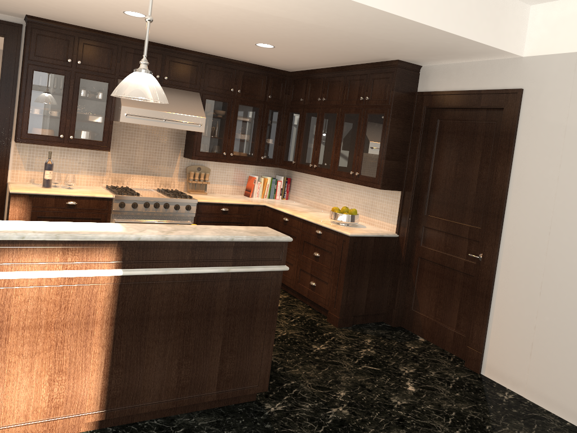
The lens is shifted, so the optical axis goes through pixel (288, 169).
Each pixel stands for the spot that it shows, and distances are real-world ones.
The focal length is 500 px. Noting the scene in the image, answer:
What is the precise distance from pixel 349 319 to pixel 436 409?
4.75ft

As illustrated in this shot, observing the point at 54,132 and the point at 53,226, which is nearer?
the point at 53,226

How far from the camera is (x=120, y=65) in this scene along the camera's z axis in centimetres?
536

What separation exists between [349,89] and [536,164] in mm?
2168

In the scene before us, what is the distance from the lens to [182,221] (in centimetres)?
557

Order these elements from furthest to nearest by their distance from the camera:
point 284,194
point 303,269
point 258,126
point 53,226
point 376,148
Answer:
point 284,194, point 258,126, point 303,269, point 376,148, point 53,226

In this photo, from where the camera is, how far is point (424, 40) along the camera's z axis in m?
3.85

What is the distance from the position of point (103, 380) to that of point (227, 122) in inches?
151

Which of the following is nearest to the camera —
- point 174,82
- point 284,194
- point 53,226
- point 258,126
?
point 53,226

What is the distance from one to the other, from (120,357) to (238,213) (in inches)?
131

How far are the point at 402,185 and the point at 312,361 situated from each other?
1952 mm

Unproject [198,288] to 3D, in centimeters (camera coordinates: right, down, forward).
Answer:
(-52, 68, 284)

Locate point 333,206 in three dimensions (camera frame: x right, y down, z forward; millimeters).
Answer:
(541, 436, 5932)

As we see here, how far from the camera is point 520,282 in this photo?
3843 mm

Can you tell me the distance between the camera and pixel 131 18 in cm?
440

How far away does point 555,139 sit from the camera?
3697mm

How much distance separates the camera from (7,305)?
2.35 m

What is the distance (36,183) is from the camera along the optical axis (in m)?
5.31

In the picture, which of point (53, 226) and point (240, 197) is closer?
point (53, 226)

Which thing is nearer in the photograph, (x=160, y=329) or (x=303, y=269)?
(x=160, y=329)

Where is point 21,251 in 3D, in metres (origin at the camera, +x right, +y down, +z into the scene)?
(-1.26, 0.39, 2.35)

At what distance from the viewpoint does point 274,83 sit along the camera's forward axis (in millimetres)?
6353

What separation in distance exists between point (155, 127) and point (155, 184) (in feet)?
2.25
